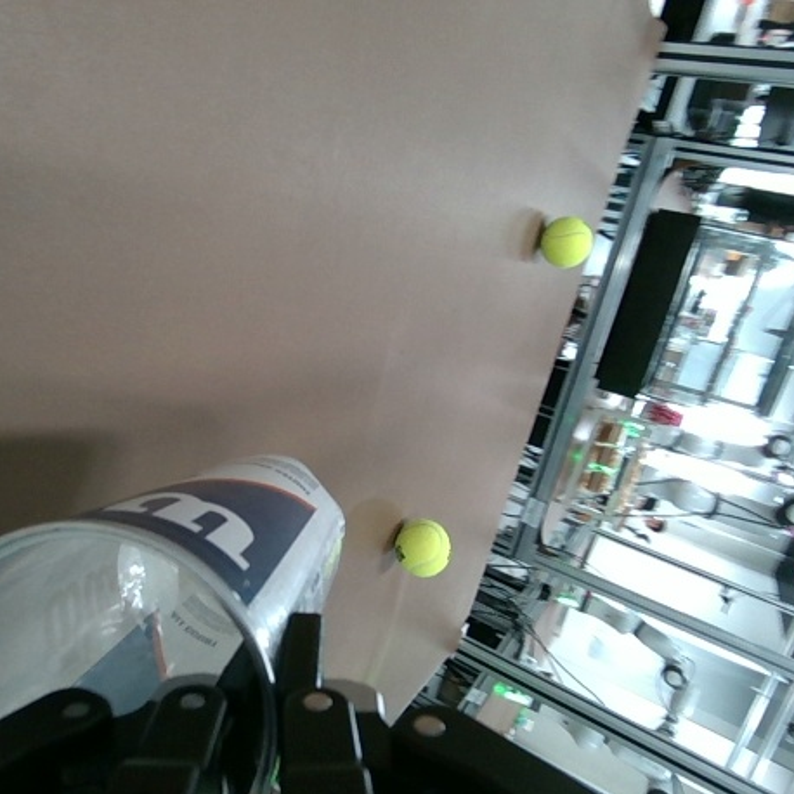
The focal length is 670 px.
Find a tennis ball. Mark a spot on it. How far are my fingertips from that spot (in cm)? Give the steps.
Where the fingertips would meet: pixel (282, 677), depth ≈ 16.4 cm
Tennis ball: pixel (420, 541), depth ≈ 79.5 cm
Forward = object depth − fingertip depth = 79.5 − 16.4 = 63.1 cm
Right of the fingertips ≈ 12.4 cm
Down from the fingertips ≈ 7.7 cm
Total distance = √(forward² + right² + down²) = √(63.1² + 12.4² + 7.7²) = 64.8 cm
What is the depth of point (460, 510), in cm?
107.1
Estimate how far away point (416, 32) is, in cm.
46.6
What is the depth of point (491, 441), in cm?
108.6
